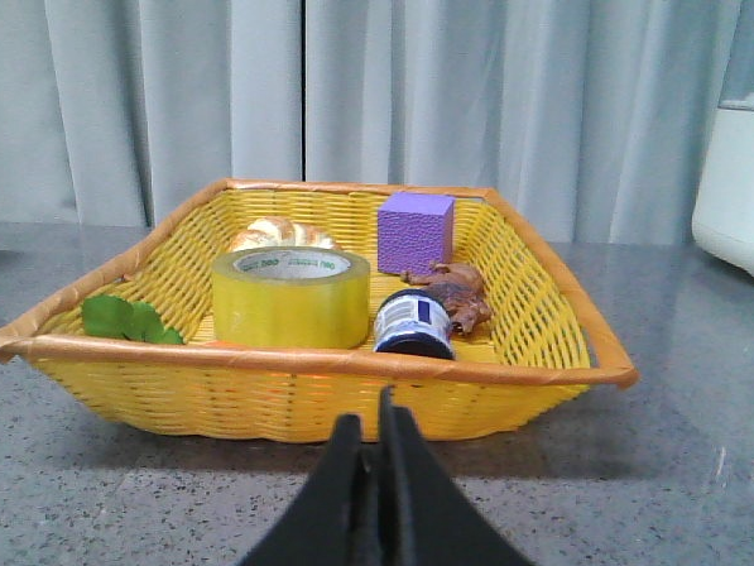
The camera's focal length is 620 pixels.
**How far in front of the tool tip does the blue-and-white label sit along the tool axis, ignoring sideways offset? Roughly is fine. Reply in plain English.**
Along where the gripper points, the separation between its tips and the blue-and-white label is 213 mm.

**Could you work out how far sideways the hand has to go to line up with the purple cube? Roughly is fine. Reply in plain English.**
To line the gripper up with the purple cube, it needs to move 39 mm right.

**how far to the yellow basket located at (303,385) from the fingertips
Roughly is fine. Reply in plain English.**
From the end effector fingertips to the yellow basket it is 163 mm.

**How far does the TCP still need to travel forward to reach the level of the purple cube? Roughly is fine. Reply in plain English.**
Along where the gripper points, the separation between its tips and the purple cube is 424 mm.

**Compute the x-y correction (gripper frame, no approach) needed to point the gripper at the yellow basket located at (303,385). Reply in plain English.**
The in-plane displacement from the gripper axis to the yellow basket located at (303,385) amounts to 31 mm left and 67 mm down.

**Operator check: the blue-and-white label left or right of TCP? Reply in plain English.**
To bring the tool in line with the blue-and-white label, nudge it right.

